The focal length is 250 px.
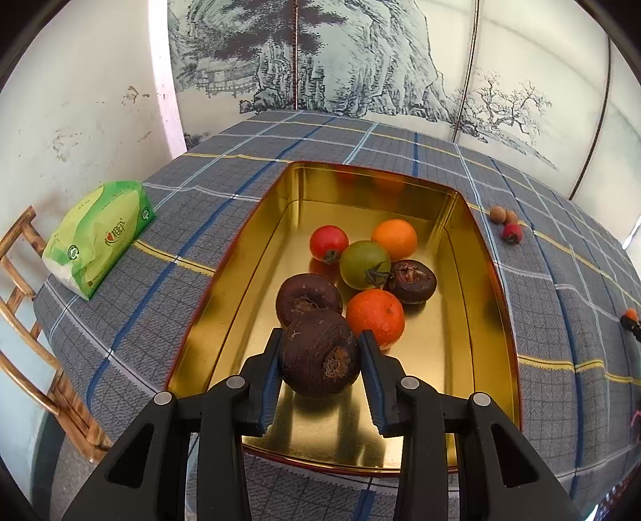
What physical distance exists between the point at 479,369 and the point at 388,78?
28.25 inches

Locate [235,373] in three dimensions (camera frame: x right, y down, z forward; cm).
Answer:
(-5.5, 6.6, 14.2)

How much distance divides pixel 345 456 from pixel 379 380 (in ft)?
0.25

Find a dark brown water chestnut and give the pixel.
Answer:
(321, 355)

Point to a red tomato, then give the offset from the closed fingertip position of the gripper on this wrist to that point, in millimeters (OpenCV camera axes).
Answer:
(329, 243), offset (6, -56, 56)

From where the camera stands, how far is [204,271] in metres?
0.20

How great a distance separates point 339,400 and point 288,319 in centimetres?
5.9

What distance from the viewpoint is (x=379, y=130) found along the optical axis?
1.591ft

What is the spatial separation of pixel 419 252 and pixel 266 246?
0.14 m

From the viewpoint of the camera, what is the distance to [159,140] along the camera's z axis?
0.74m

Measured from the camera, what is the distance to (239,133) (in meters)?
0.44

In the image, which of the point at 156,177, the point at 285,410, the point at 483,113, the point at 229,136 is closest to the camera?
the point at 285,410

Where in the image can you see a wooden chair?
(18, 276)

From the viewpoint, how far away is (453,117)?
1.773 ft

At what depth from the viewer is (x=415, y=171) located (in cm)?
34.3

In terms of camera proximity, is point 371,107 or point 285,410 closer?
point 285,410

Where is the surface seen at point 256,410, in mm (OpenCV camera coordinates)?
(-20, 42, 64)

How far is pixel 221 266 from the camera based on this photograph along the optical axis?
13.5 cm

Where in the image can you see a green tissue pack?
[100, 237]

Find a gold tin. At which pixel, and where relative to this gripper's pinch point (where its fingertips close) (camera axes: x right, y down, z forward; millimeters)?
(257,225), offset (-48, -69, 48)

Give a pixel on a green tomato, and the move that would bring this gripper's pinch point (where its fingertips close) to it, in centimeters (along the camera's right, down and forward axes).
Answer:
[365, 265], offset (3.0, -3.9, 3.7)

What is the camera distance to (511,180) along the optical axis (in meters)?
0.39

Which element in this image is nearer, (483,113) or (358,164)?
(358,164)
